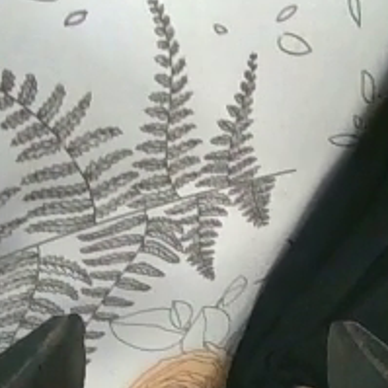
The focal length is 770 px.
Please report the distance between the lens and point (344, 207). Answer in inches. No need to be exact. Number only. 8
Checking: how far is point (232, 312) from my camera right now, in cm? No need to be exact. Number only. 21
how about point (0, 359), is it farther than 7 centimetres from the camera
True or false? True.
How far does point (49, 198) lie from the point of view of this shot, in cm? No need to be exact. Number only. 16
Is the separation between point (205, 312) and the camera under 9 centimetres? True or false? False.
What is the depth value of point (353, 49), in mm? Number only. 176
